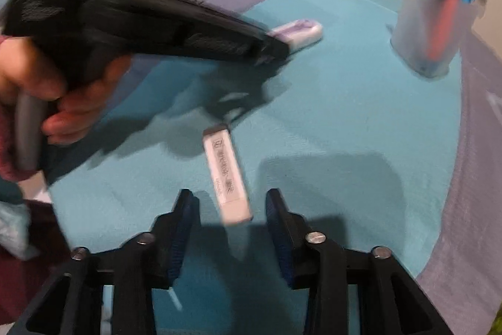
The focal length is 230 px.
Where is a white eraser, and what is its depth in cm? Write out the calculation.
Position in the image: (227, 175)
Edges: (211, 179), (241, 172)
Span in the image = √((241 - 211)² + (179 - 172)²) = 31 px
Actual span ≈ 1.8 cm
Distance = focal length · actual span / span in the image = 230 · 1.8 / 31 = 13.4 cm
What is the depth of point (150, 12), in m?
0.064
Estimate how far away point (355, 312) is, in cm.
8.2
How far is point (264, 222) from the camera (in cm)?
11.7
